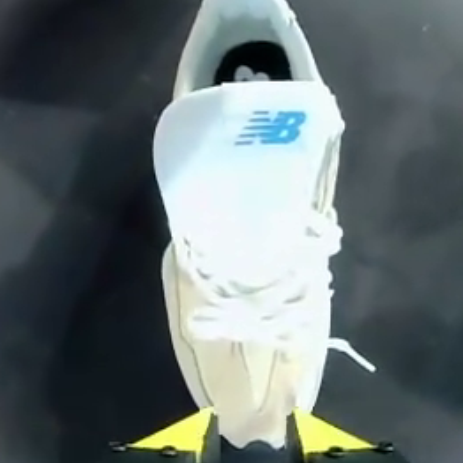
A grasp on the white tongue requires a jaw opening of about 6 cm.
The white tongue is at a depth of 13 cm.
